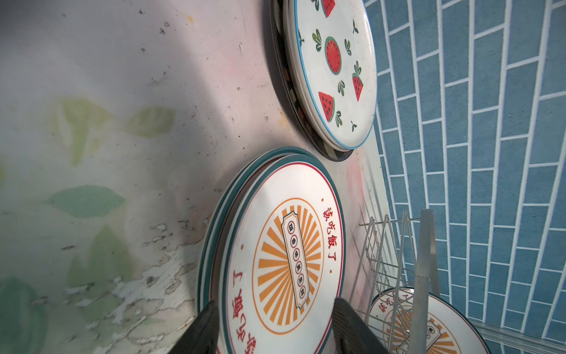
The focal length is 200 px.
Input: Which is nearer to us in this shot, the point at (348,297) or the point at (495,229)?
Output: the point at (348,297)
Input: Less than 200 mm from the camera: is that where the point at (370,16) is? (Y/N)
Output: N
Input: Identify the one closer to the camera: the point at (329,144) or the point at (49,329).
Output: the point at (49,329)
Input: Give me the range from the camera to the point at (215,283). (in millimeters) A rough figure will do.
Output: 114 mm
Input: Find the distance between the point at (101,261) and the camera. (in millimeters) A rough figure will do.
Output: 102 mm
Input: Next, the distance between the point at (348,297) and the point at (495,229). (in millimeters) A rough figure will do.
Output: 462 mm
